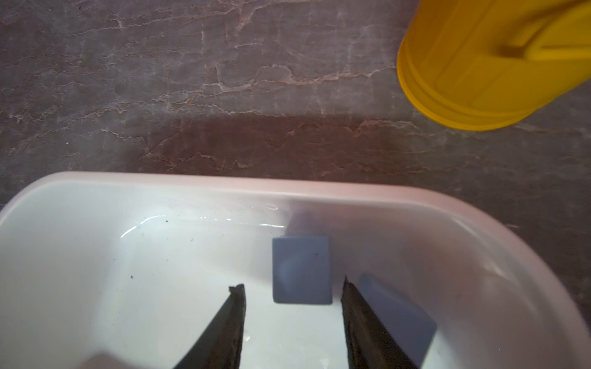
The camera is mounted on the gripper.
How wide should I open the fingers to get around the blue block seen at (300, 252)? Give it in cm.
2.9
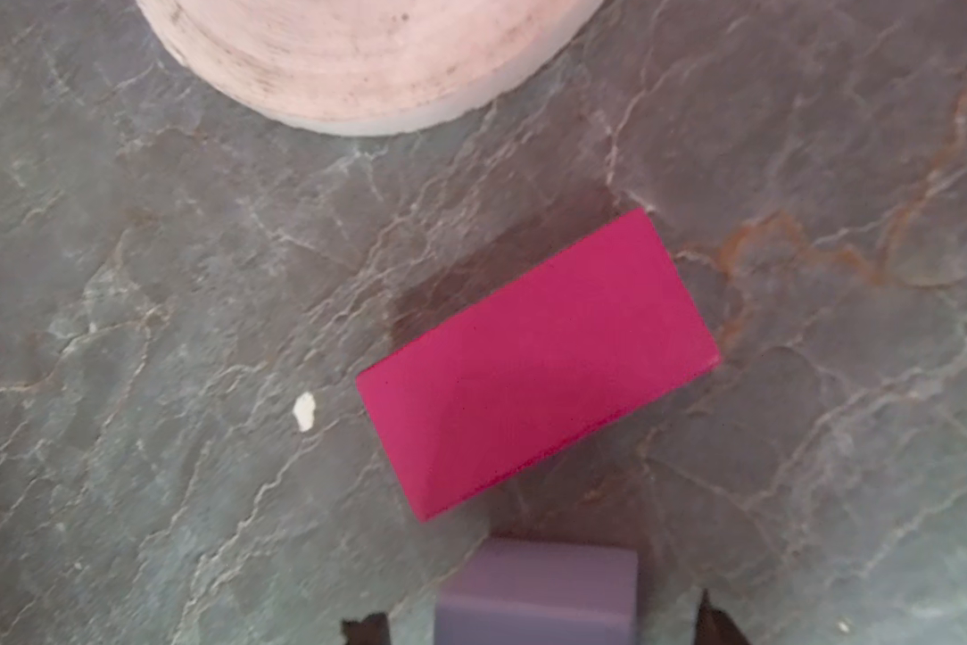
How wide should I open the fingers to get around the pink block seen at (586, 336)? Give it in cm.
2.8
